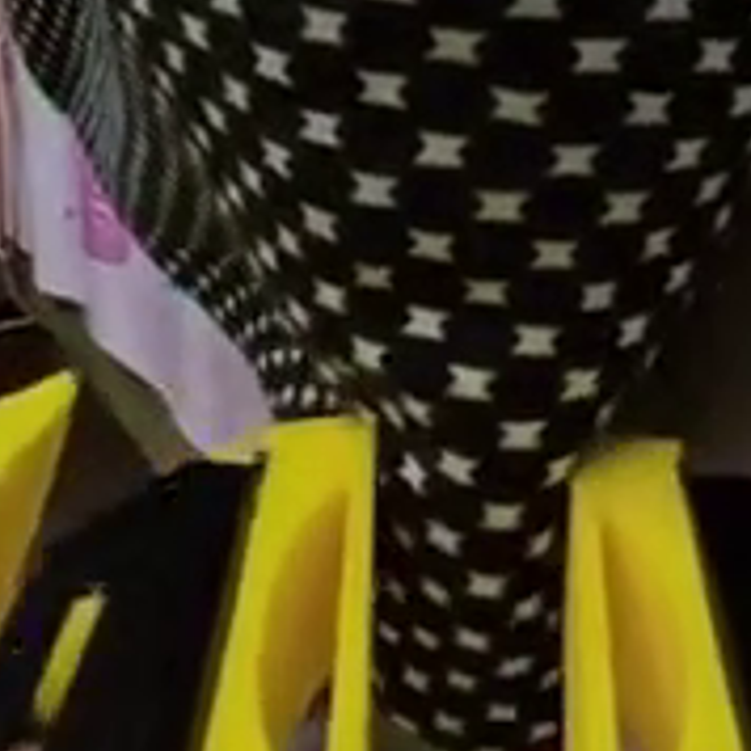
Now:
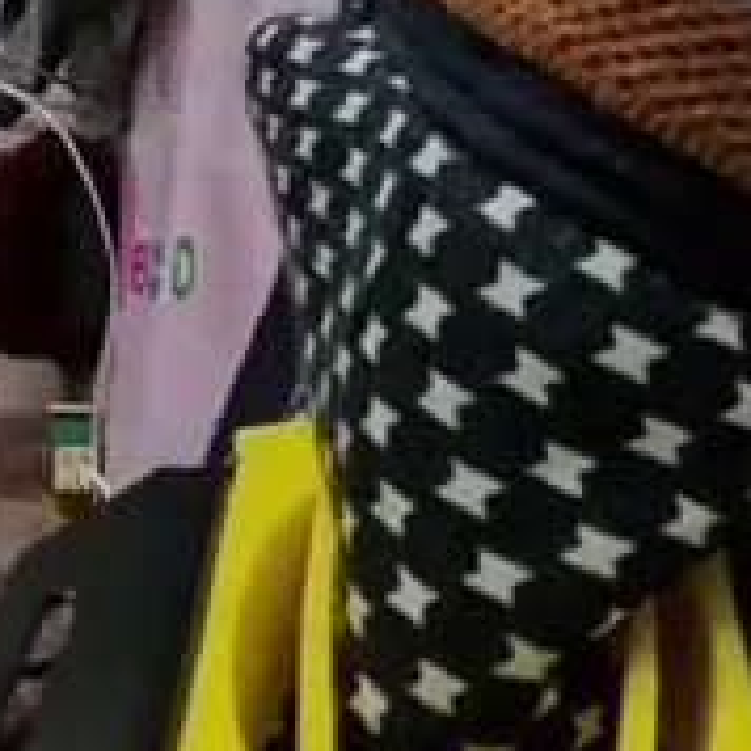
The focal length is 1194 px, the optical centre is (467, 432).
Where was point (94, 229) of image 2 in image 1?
out of view
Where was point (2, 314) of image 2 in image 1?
out of view
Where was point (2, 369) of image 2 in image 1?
out of view
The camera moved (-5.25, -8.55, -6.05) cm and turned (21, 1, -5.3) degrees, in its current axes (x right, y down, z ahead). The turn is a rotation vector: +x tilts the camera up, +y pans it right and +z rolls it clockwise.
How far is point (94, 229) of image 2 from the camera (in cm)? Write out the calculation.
Same point in image 1: out of view, so can't triangulate
Estimated depth ≈ 95.9 cm
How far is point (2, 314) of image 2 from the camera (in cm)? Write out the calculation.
Same point in image 1: out of view, so can't triangulate
Estimated depth ≈ 102.2 cm
